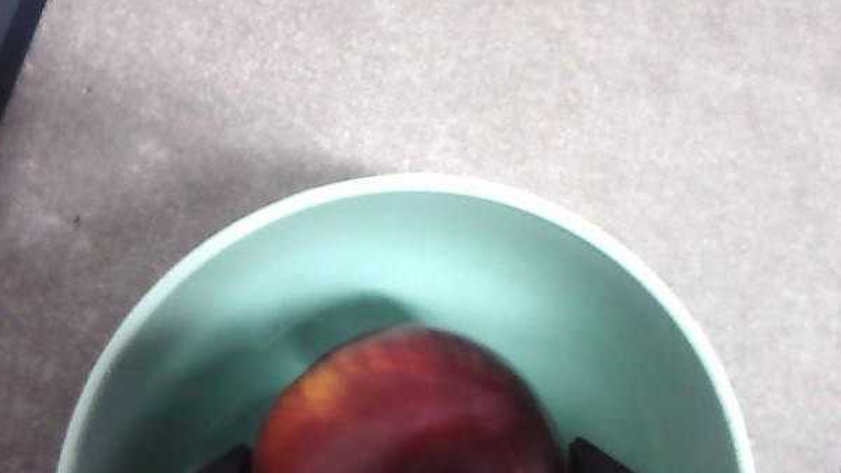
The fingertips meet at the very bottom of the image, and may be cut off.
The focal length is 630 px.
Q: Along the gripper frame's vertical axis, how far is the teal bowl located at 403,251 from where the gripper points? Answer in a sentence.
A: Looking through the wrist camera, the vertical separation between the gripper's forward line and the teal bowl located at 403,251 is 34 mm up.
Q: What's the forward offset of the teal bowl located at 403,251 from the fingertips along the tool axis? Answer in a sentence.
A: Depth-wise, along the approach, the teal bowl located at 403,251 lies in front of the fingers by 28 mm.
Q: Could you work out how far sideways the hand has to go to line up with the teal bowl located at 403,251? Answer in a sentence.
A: The left/right displacement of the teal bowl located at 403,251 relative to the tool tip is 3 mm left.
